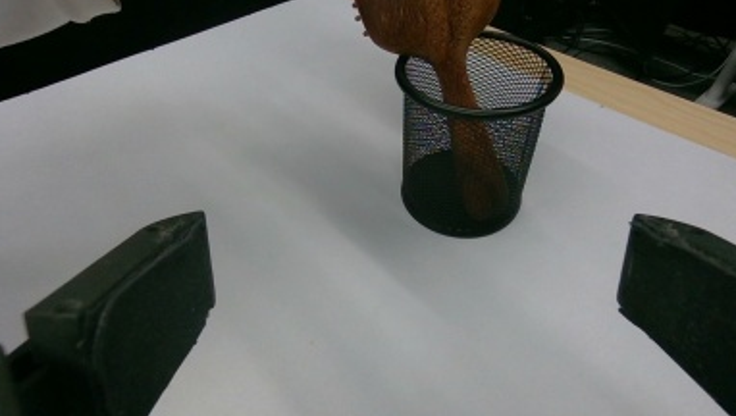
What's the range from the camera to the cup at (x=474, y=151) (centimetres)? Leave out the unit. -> 21.8
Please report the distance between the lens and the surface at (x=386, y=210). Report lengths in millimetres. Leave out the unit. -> 289
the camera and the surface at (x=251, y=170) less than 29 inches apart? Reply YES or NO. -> YES
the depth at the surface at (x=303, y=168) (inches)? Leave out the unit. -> 12.7
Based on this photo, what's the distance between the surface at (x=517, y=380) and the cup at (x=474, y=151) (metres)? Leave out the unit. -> 0.117
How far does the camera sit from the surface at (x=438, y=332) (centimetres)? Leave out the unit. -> 22.7
